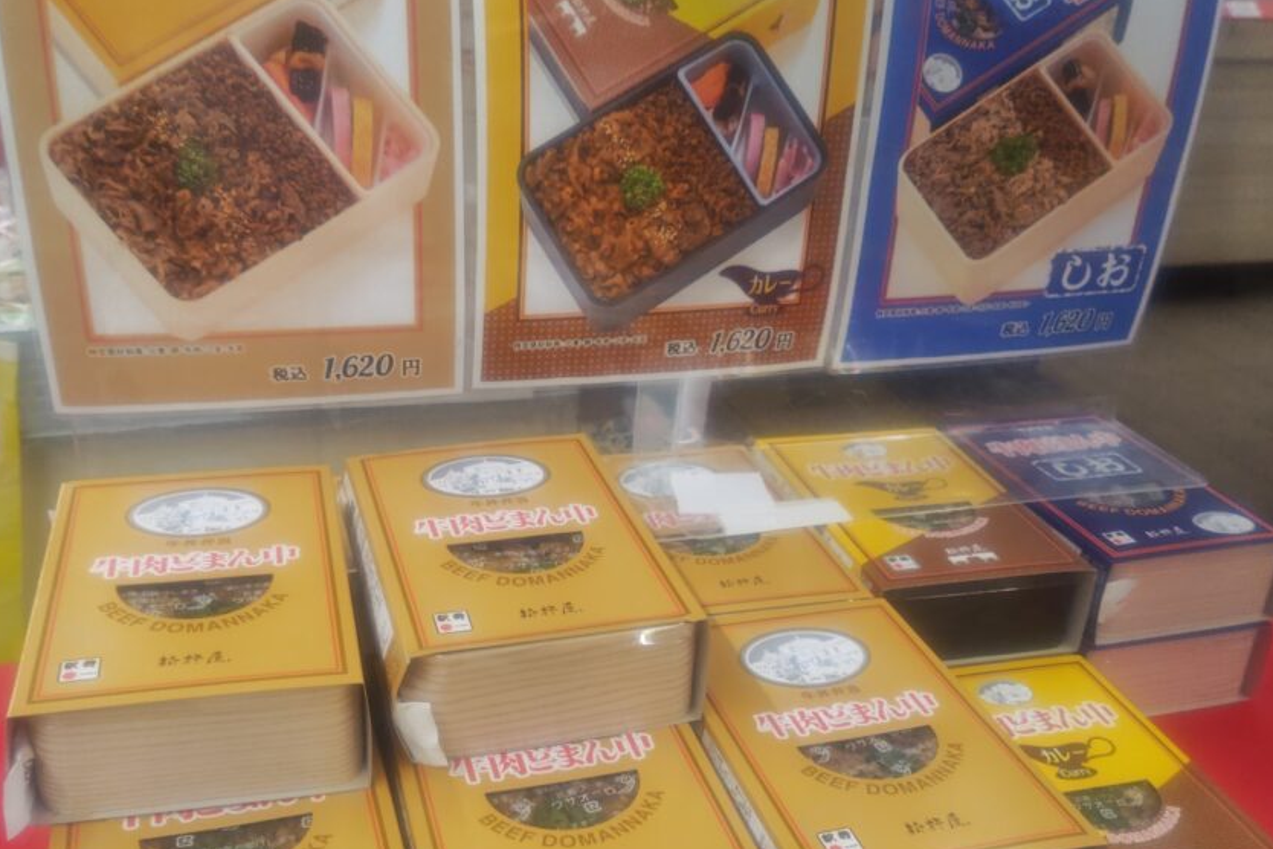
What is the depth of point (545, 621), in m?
0.618
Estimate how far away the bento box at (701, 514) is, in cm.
77.4
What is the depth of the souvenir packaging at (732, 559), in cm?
77.4
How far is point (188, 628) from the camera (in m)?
0.572
